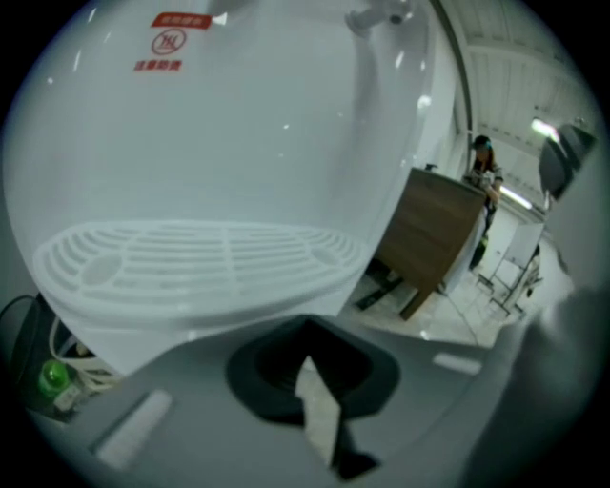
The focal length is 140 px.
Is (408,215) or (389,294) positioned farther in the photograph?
(389,294)

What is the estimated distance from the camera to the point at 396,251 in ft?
2.449

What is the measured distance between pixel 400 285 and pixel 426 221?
0.599 m

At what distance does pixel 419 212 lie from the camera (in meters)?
0.623

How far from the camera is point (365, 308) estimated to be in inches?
28.24

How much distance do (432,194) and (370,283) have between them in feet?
2.154

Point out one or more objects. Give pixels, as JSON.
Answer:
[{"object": "drip tray", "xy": [192, 263]}]

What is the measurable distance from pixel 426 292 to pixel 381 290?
308 millimetres

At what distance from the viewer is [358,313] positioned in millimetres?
685

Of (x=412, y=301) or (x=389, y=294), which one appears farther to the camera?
(x=389, y=294)

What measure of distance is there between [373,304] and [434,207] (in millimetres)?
617

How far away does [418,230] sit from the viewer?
637 millimetres

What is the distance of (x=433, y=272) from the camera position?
1.910 feet

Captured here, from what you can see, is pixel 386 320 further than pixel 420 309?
No

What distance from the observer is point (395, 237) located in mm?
750

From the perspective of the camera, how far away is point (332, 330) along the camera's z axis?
81 millimetres

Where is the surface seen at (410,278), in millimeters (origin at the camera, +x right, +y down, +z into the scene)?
(578, 190, 685)

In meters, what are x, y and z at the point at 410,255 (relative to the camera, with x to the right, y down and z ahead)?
(0.569, 0.062, 0.684)
